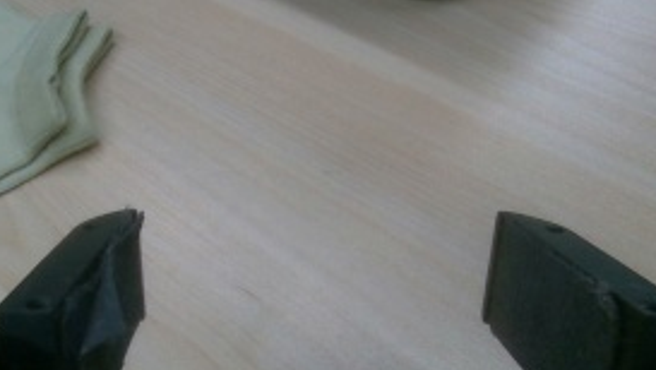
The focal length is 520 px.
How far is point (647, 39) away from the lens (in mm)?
215

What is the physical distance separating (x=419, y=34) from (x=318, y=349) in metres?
0.134

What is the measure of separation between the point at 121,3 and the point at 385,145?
139mm

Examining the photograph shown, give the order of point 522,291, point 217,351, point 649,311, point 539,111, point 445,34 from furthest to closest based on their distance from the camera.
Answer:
point 445,34 → point 539,111 → point 217,351 → point 522,291 → point 649,311

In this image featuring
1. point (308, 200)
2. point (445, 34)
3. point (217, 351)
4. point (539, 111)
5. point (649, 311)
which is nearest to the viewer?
point (649, 311)

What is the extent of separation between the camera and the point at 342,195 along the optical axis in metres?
0.170

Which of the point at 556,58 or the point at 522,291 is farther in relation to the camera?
the point at 556,58

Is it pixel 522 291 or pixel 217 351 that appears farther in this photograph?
pixel 217 351

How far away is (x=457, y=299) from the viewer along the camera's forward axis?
0.493ft

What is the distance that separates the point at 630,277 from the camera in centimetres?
7.7

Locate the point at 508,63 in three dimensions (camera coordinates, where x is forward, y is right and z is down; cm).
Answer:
(20.6, 6.6, -4.5)

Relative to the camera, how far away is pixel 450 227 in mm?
164

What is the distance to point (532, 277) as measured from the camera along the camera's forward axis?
8.8 centimetres

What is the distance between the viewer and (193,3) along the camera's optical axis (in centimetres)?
22.8

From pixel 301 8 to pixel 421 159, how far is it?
0.092m

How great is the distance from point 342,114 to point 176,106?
62 millimetres

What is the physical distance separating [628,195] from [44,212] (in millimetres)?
186

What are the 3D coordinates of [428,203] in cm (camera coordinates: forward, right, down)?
(16.9, 3.1, 0.6)

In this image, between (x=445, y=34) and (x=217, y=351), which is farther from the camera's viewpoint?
(x=445, y=34)

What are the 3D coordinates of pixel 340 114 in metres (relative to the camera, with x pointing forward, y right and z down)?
(0.190, 0.004, -0.025)

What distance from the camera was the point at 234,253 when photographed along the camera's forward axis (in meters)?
0.157

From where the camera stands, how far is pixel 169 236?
160 mm

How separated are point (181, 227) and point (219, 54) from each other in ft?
0.267
